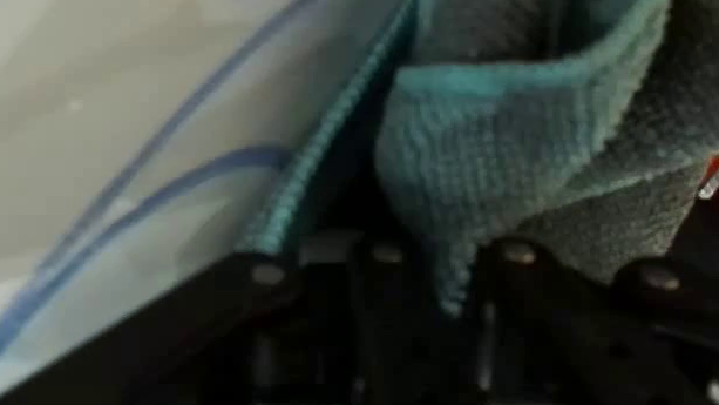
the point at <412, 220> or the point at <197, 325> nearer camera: The point at <197, 325>.
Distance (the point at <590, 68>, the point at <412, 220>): 1.4 in.
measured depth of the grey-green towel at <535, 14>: 5.2 in.
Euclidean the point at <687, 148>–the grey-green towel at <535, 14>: 1.6 in.
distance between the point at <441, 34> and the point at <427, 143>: 0.7 in.
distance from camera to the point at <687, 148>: 6.0 in.
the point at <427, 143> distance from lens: 5.2 in.
